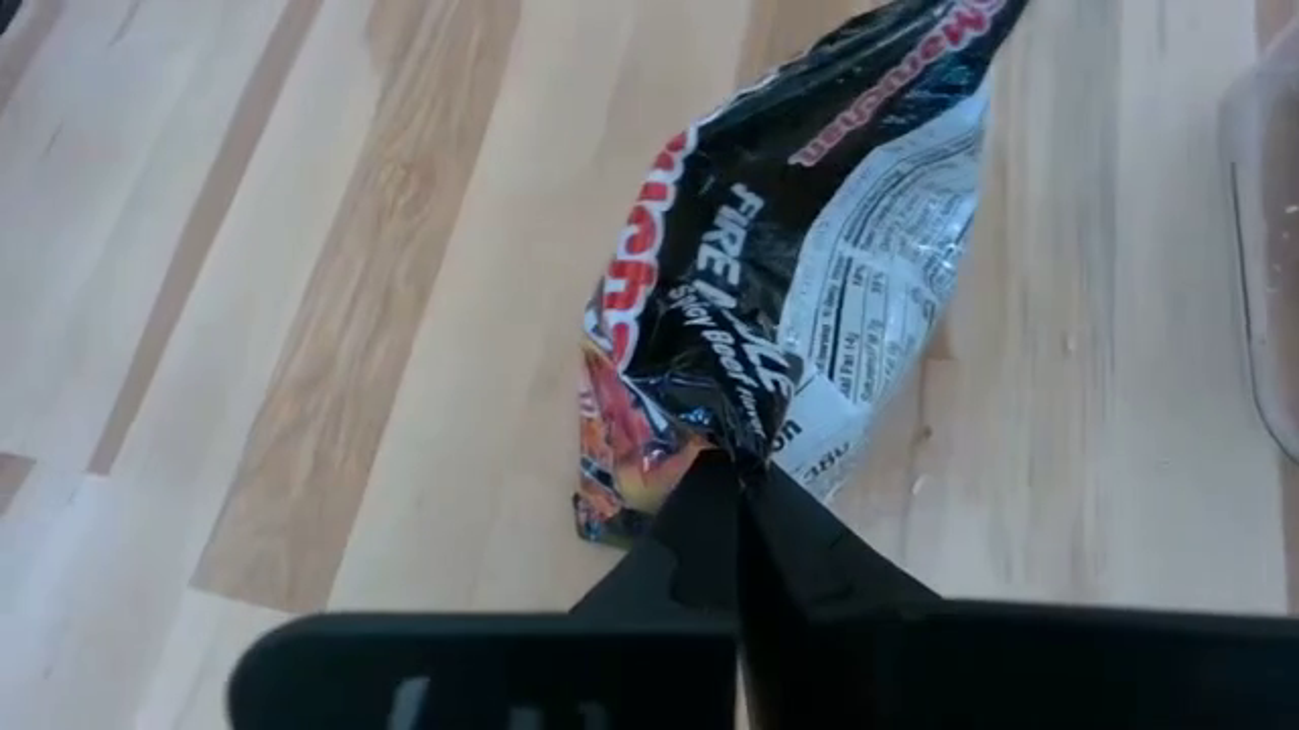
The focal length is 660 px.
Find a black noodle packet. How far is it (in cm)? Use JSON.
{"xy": [774, 293], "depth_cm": 11.1}
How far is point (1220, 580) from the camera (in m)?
0.176
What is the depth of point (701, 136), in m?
0.115
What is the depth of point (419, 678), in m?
0.035
